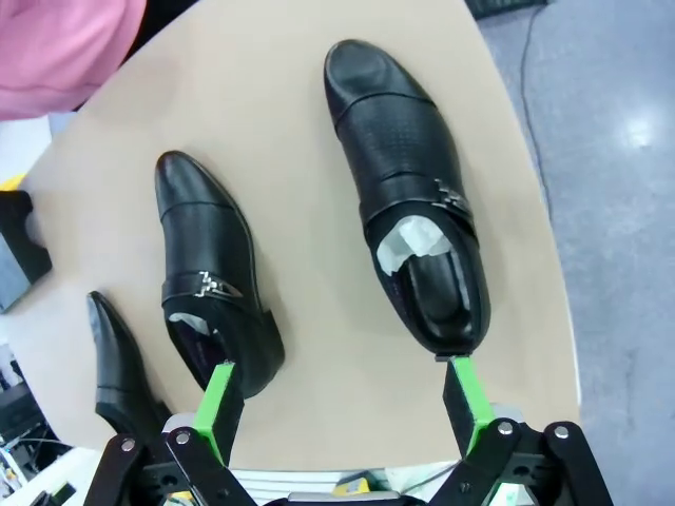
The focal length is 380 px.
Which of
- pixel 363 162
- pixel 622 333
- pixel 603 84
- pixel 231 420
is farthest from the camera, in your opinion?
pixel 622 333

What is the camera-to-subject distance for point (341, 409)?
1.380ft

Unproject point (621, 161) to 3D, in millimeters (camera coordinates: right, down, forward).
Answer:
(894, -313, 944)

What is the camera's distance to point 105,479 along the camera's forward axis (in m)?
0.07

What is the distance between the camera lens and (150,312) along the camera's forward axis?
489 mm

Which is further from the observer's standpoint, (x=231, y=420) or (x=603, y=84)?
(x=603, y=84)

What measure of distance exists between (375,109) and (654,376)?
4.831 feet

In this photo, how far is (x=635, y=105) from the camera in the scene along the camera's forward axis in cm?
88.0

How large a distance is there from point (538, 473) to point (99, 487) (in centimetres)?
11.2

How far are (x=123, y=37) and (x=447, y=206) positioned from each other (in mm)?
645

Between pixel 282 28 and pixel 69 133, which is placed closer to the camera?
pixel 282 28

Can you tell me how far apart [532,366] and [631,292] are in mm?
1040

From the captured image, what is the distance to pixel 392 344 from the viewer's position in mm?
379

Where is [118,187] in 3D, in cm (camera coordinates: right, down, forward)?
(-29.6, -10.0, 45.4)

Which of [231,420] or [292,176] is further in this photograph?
[292,176]

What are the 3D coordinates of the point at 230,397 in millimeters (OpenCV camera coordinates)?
(-36, 46, 121)

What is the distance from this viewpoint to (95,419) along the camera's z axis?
651 mm

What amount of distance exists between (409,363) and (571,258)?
0.98 metres

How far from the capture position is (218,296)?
1.129 ft

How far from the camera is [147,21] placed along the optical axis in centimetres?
58.0

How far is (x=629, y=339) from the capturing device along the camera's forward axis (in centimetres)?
104.4

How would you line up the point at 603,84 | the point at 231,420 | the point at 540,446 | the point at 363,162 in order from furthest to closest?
the point at 603,84
the point at 363,162
the point at 231,420
the point at 540,446

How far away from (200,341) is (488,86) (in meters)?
0.35
